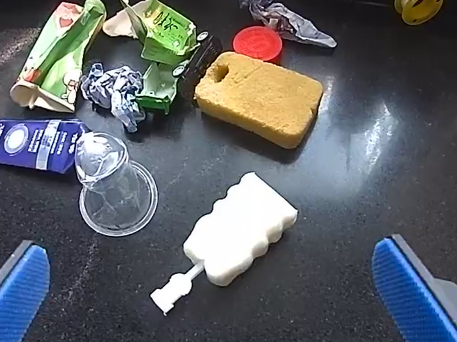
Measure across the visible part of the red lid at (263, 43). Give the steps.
Real span ~ 5.0 cm
Opposite edges: (235, 34), (282, 50)
Span in pixels = sqrt((282 - 235)**2 + (50 - 34)**2) = 50 px
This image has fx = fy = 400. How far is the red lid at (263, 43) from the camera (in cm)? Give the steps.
Depth = focal length * real span / span in pixels = 400 * 5.0 / 50 = 40.0 cm
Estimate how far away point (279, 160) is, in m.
0.340
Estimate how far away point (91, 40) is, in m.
0.413
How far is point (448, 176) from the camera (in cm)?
31.3
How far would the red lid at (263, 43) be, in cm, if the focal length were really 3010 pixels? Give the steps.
Depth = focal length * real span / span in pixels = 3010 * 5.0 / 50 = 301.0 cm
